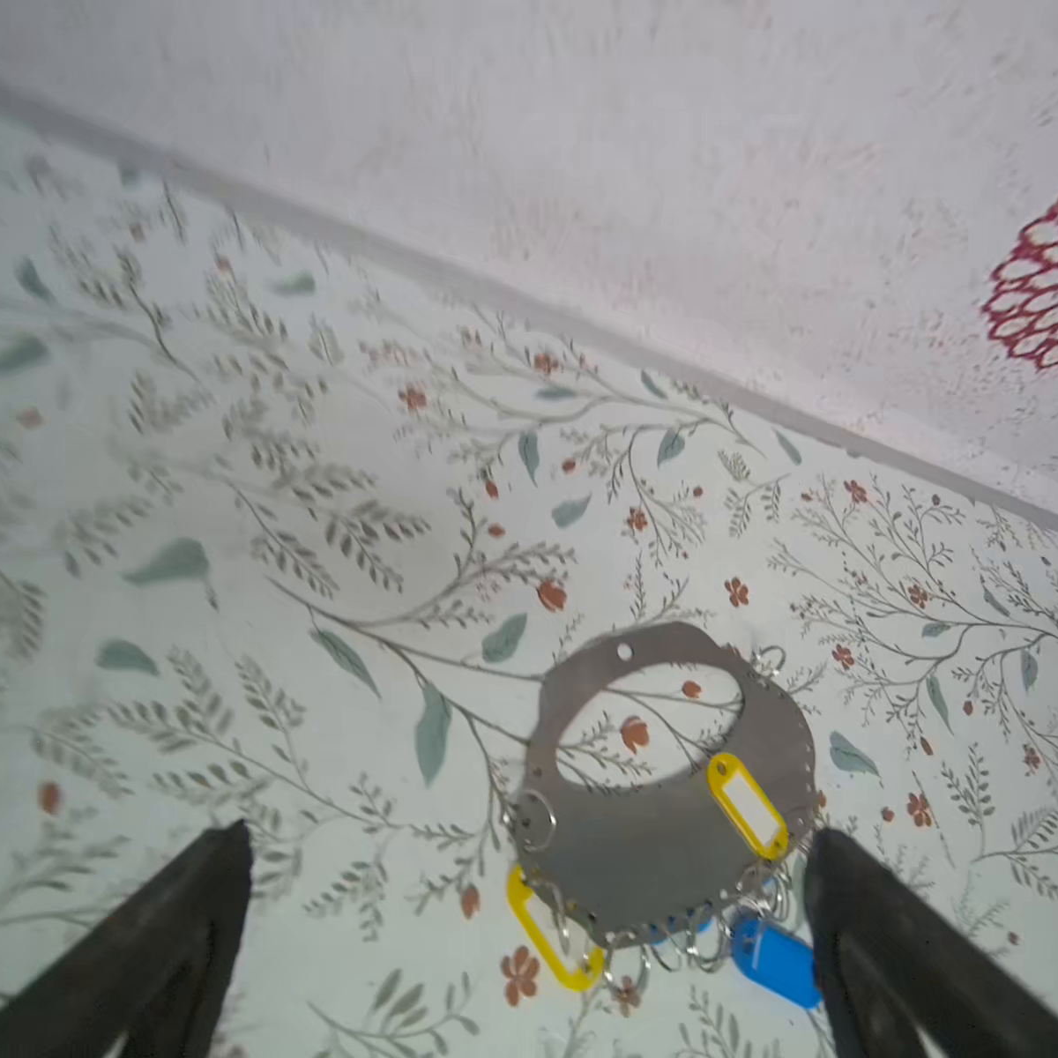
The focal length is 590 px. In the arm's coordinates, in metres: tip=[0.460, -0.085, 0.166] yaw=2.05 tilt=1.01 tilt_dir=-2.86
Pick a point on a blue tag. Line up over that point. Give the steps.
Blue tag: pixel (776, 960)
Spot straight below the gripper: (391, 877)
Gap right in the picture ≈ 0.171 m
Gap up in the picture ≈ -0.033 m
Picture right, in the arm's axes = (cos(yaw), sin(yaw)) = (cos(2.05), sin(2.05)) = (-0.461, 0.887)
Picture up, in the arm's axes = (-sin(yaw), cos(yaw)) = (-0.887, -0.461)
Move = gap right × picture right + gap up × picture up = 0.171 × (-0.461, 0.887) + (-0.033) × (-0.887, -0.461) = (-0.050, 0.167) m
Target = tip + move = (0.460, -0.085) + (-0.050, 0.167) = (0.410, 0.082) m
Distance to move = √((-0.050)² + 0.167²) = 0.174 m
Lined up before the move (within 0.02 m)? 0.174 ≥ 0.02, so no
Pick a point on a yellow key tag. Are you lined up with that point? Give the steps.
Yellow key tag: pixel (746, 806)
Spot straight below the gripper: (391, 877)
Gap right in the picture ≈ 0.169 m
Gap up in the picture ≈ 0.026 m
Picture right, in the arm's axes = (cos(yaw), sin(yaw)) = (cos(2.05), sin(2.05)) = (-0.461, 0.887)
Picture up, in the arm's axes = (-sin(yaw), cos(yaw)) = (-0.887, -0.461)
Move = gap right × picture right + gap up × picture up = 0.169 × (-0.461, 0.887) + 0.026 × (-0.887, -0.461) = (-0.101, 0.138) m
Target = tip + move = (0.460, -0.085) + (-0.101, 0.138) = (0.359, 0.053) m
Distance to move = √((-0.101)² + 0.138²) = 0.171 m
Lined up (within 0.02 m)? 0.171 ≥ 0.02, so no
